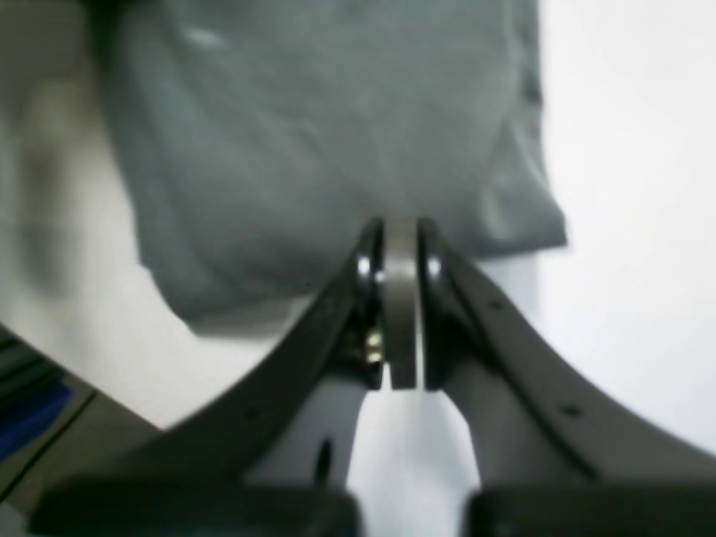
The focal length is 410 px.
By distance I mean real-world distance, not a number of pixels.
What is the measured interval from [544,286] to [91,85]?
20.9 cm

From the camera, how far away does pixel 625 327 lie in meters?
0.18

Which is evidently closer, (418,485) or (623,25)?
(623,25)

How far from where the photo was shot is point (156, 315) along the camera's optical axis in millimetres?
199

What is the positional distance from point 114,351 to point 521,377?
200mm

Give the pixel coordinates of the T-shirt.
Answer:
[315, 149]

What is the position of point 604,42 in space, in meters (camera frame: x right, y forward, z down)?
(0.099, 0.153, -0.092)

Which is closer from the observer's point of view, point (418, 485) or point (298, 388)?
point (298, 388)

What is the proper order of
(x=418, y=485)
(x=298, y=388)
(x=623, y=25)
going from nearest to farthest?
(x=298, y=388) < (x=623, y=25) < (x=418, y=485)

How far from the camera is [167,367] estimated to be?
20.5cm

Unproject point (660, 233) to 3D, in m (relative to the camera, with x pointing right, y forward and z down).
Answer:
(0.137, 0.170, -0.016)

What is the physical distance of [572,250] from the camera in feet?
0.58

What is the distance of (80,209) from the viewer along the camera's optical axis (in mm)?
189

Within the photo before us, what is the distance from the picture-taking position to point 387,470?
210 mm

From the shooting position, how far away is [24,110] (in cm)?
18.0

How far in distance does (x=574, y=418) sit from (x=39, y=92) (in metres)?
0.22

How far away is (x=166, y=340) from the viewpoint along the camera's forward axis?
7.96 inches

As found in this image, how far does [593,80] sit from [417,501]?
218 millimetres
